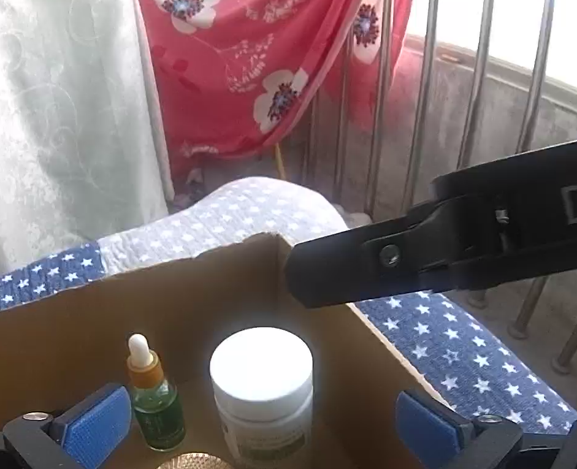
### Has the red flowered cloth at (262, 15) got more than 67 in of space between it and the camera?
No.

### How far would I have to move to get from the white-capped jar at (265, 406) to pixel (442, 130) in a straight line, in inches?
About 40.6 in.

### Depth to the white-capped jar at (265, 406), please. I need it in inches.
About 7.8 in.

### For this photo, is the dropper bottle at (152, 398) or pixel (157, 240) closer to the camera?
The dropper bottle at (152, 398).

